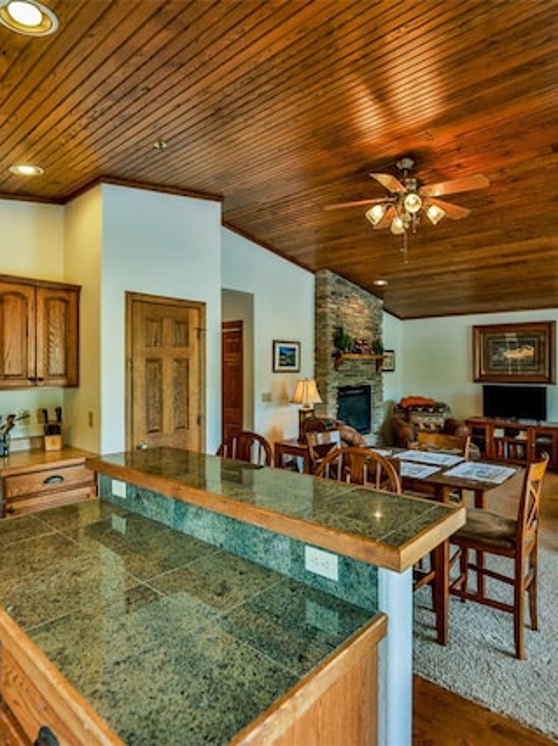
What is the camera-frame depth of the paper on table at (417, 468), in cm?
339.6
